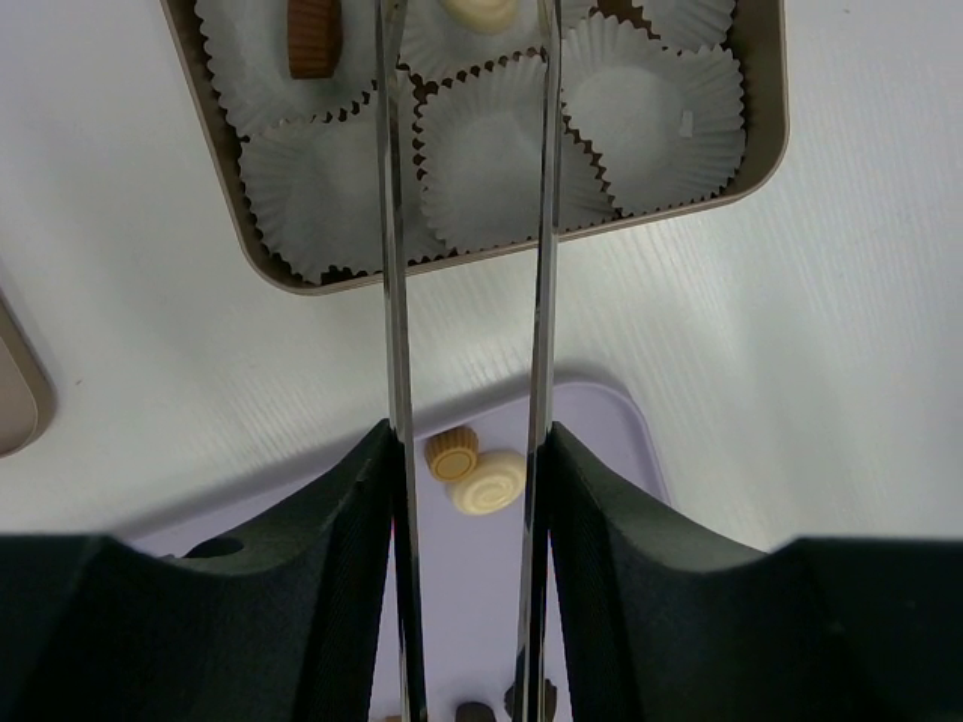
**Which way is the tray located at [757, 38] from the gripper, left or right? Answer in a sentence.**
For alignment with the tray located at [757, 38], the direction of travel is right.

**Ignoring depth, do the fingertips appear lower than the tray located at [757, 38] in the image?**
Yes.

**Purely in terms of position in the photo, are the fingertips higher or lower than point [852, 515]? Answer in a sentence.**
In the photo, the fingertips appear higher than point [852, 515].

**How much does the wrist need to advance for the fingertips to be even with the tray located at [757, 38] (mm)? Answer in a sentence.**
The approach-axis offset between the TCP and the tray located at [757, 38] is 125 mm.

